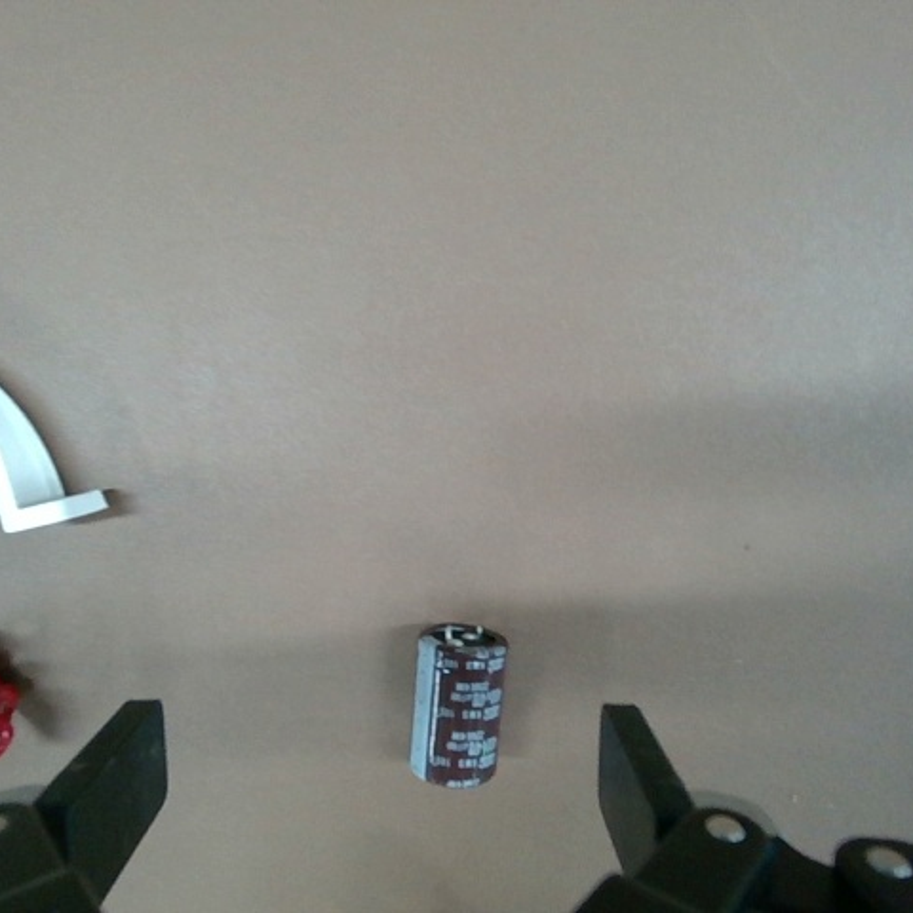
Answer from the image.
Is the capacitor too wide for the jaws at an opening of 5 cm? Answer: nope
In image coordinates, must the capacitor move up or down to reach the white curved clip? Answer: up
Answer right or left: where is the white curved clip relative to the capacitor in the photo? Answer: left
